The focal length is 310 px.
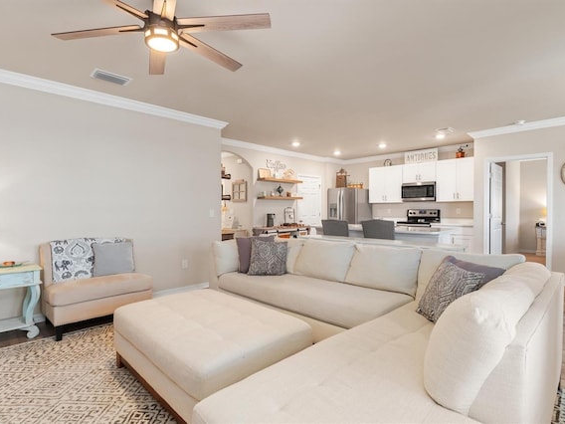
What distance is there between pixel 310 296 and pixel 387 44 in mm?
2146

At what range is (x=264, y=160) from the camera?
6567mm

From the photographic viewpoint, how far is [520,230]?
819 centimetres

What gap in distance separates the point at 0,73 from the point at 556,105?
6282 millimetres

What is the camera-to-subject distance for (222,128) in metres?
5.09

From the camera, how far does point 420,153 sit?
262 inches

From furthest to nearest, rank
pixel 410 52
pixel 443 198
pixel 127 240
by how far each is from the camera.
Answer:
pixel 443 198
pixel 127 240
pixel 410 52

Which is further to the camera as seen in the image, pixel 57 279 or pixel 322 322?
pixel 57 279

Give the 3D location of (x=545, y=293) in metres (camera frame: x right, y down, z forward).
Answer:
(1.31, 0.40, 1.50)

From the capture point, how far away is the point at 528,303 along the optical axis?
125cm

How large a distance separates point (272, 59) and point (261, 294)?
2.15 m

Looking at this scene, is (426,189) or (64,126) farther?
(426,189)

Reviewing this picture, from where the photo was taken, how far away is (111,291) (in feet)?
10.7

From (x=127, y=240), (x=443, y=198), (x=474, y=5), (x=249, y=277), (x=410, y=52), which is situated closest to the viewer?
(x=474, y=5)

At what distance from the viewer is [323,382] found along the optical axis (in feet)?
4.08

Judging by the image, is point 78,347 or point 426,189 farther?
point 426,189

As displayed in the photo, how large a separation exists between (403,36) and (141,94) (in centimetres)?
293

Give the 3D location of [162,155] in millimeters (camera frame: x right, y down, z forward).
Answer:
(-1633, -770, 4381)

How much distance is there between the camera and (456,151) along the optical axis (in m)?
6.32

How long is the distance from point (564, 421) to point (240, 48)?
3.33 metres

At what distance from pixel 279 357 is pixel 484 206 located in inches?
198

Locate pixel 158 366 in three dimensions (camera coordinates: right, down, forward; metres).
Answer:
(-0.67, 0.85, 1.75)

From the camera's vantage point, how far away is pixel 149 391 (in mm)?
1975
